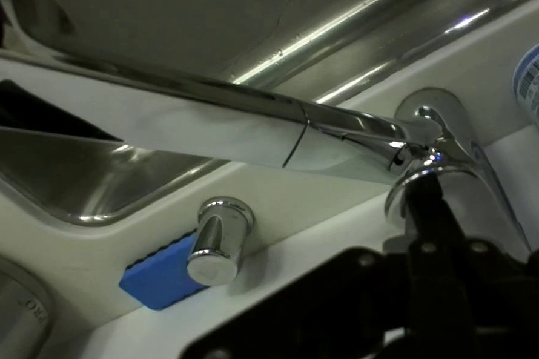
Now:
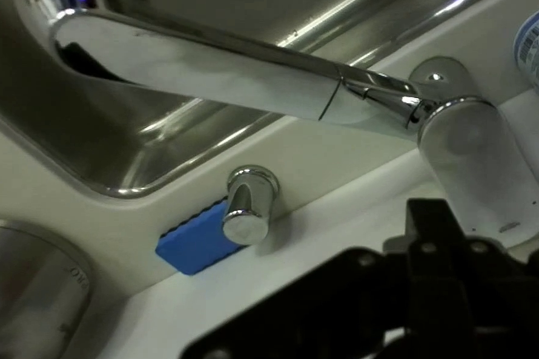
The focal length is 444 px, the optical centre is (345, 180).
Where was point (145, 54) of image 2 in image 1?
[59, 99]
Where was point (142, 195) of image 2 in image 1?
[107, 224]
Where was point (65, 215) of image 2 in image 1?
[22, 243]
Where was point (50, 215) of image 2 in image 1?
[6, 241]
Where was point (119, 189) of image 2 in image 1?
[80, 216]
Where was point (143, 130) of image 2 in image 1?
[114, 150]
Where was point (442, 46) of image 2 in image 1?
[434, 76]
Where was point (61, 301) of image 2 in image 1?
[13, 336]
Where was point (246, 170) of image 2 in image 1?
[219, 202]
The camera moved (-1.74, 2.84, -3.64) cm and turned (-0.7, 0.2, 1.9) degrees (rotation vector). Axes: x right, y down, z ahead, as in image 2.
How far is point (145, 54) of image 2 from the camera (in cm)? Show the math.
Match in image 1: (59, 99)
Lens distortion: small
Without the rotation = (59, 99) rotated by (0.7, -0.2, -1.9) degrees = (54, 103)
Disparity in x = 54 − 145 = -91 px
Pixels from centre = 54 − 345 = -291 px
Depth = (focal length × move right − pixels from centre × move ahead) / disparity = (444 × (-1.74) − (-291) × (-3.64)) / (-91) = (-772.56 − 1059.24) / (-91) = -1831.8 / (-91) = 20.1 cm
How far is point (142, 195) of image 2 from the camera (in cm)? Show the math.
Match in image 1: (107, 224)
Lens distortion: small
Without the rotation = (107, 224) rotated by (0.7, -0.2, -1.9) degrees = (107, 226)
Disparity in x = 107 − 142 = -35 px
Pixels from centre = 107 − 345 = -238 px
Depth = (focal length × move right − pixels from centre × move ahead) / disparity = (444 × (-1.74) − (-238) × (-3.64)) / (-35) = (-772.56 − 866.32) / (-35) = -1638.88 / (-35) = 46.8 cm
